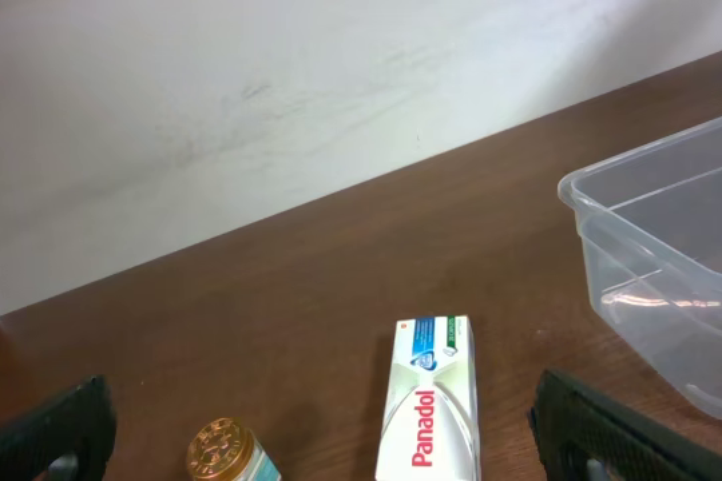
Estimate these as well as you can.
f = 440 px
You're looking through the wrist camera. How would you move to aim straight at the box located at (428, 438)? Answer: Right: 5.6 cm, down: 12.7 cm
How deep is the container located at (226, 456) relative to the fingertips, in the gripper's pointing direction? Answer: Around 8.4 cm
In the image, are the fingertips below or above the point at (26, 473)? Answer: Above
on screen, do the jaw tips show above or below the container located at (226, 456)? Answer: Above
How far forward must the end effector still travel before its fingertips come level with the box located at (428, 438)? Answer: Around 9.3 cm
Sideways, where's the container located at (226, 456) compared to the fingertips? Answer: Left: 5.2 cm
